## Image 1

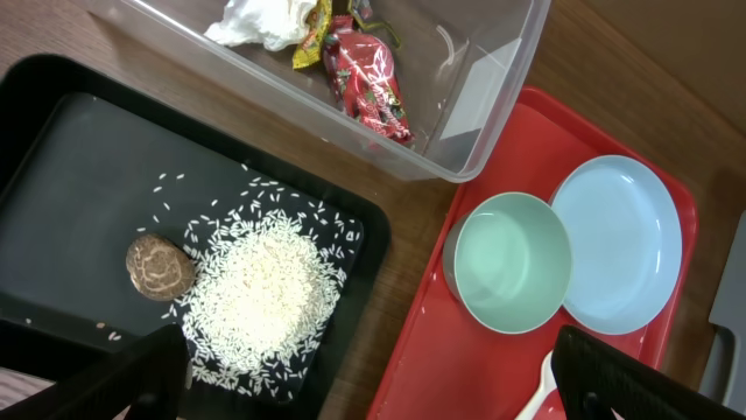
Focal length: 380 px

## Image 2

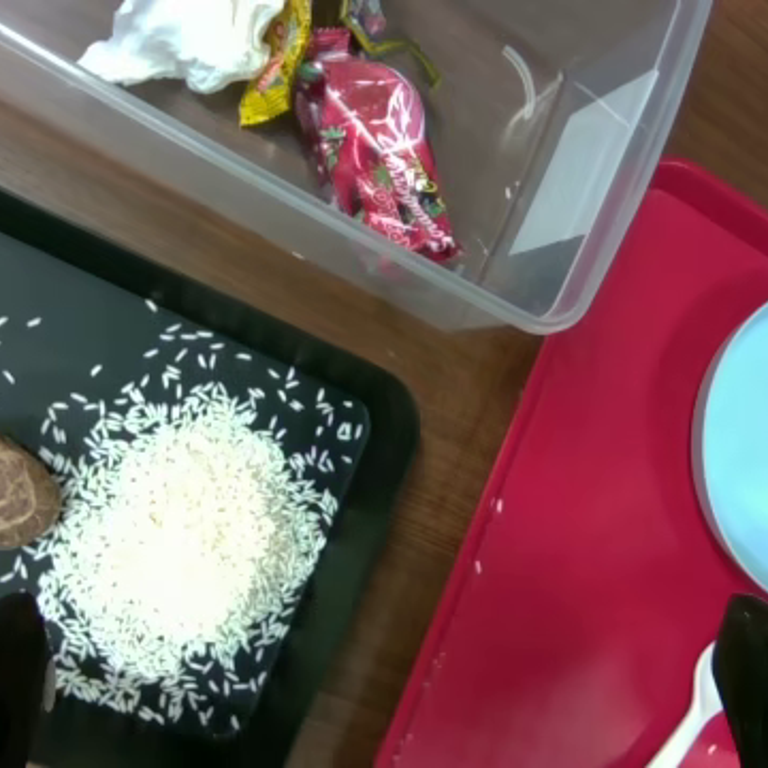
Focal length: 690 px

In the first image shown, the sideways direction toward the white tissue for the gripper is left.
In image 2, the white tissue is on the left.
